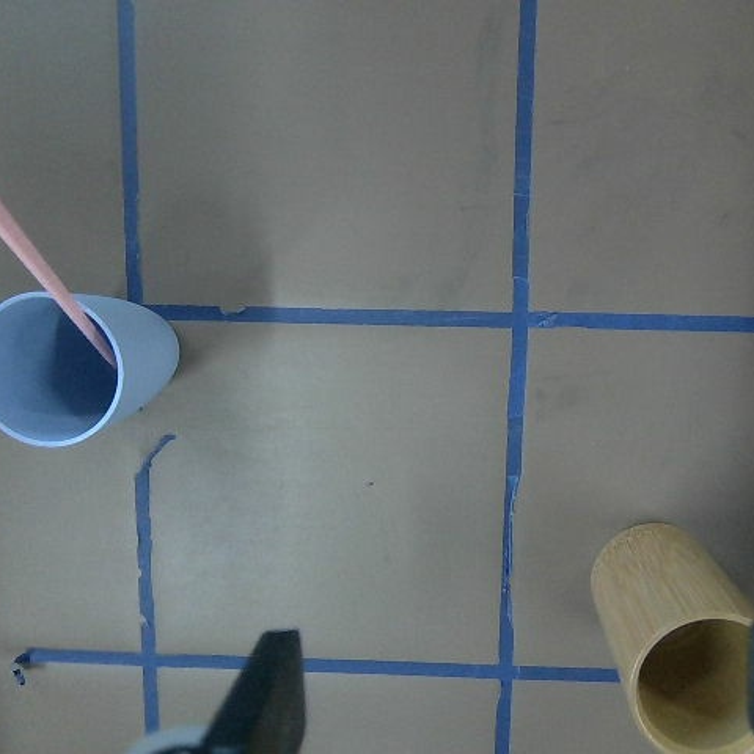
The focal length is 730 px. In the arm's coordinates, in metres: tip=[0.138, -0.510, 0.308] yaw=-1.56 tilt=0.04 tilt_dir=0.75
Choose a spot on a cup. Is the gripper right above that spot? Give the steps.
Cup: pixel (49, 391)
Spot straight below the gripper: (499, 427)
Error right in the image ≈ -0.257 m
Error up in the image ≈ 0.035 m
Image right, in the arm's axes = (cos(yaw), sin(yaw)) = (cos(-1.56), sin(-1.56)) = (0.011, -1.000)
Image up, in the arm's axes = (-sin(yaw), cos(yaw)) = (1.000, 0.011)
Move = error right * image right + error up * image up = -0.257 * (0.011, -1.000) + 0.035 * (1.000, 0.011) = (0.032, 0.257) m
New position = tip + move = (0.138, -0.510) + (0.032, 0.257) = (0.170, -0.253) m
Distance to move = sqrt(0.032^2 + 0.257^2) = 0.259 m
Lined up (within 0.02 m)? 0.259 >= 0.02, so no
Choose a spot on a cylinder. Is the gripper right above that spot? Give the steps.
Cylinder: pixel (674, 616)
Spot straight below the gripper: (499, 427)
Error right in the image ≈ 0.082 m
Error up in the image ≈ -0.078 m
Image right, in the arm's axes = (cos(yaw), sin(yaw)) = (cos(-1.56), sin(-1.56)) = (0.011, -1.000)
Image up, in the arm's axes = (-sin(yaw), cos(yaw)) = (1.000, 0.011)
Move = error right * image right + error up * image up = 0.082 * (0.011, -1.000) + (-0.078) * (1.000, 0.011) = (-0.077, -0.083) m
New position = tip + move = (0.138, -0.510) + (-0.077, -0.083) = (0.061, -0.593) m
Distance to move = sqrt((-0.077)^2 + (-0.083)^2) = 0.113 m
Lined up (within 0.02 m)? 0.113 >= 0.02, so no
